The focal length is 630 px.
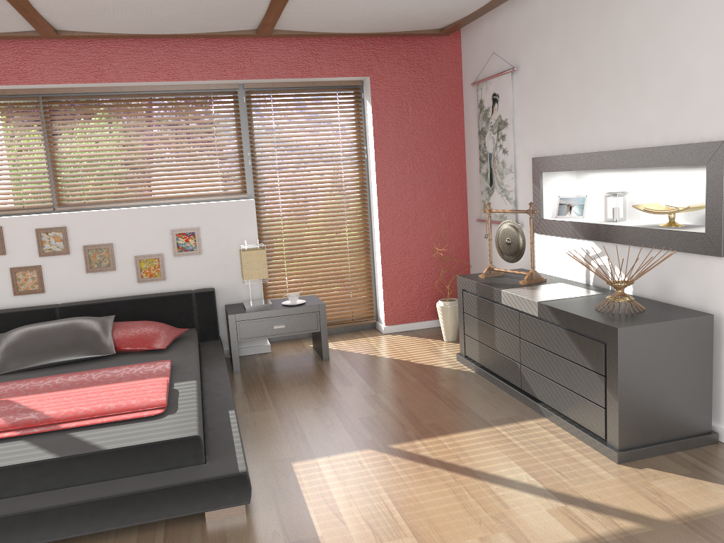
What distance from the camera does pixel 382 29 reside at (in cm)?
447

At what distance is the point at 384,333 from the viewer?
5.28 meters

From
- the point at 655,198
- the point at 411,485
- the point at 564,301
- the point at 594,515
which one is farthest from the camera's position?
the point at 655,198

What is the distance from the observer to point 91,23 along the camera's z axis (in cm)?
383

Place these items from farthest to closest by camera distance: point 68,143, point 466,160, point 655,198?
point 466,160, point 68,143, point 655,198

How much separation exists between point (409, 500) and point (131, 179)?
3.40m

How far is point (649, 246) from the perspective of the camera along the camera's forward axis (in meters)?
3.23

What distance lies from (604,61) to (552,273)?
1377 millimetres

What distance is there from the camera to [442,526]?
236 centimetres

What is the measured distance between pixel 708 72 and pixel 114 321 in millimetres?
3888

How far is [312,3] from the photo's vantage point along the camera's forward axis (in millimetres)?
3722

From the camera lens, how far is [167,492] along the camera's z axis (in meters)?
2.42

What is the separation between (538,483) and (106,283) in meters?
3.35

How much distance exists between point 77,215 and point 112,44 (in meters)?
1.25

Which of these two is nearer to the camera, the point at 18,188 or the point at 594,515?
the point at 594,515

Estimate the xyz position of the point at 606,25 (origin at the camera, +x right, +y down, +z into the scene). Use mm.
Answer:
(1327, -1331, 3398)

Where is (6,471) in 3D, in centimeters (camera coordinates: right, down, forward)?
(-136, 76, 240)

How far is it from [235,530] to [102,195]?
3.19m

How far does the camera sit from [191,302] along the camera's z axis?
15.0 feet

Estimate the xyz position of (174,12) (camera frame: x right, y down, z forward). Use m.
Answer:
(-1.08, -1.49, 3.61)

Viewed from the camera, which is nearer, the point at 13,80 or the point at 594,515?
the point at 594,515

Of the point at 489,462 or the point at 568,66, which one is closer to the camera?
the point at 489,462

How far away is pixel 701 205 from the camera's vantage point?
10.1 feet
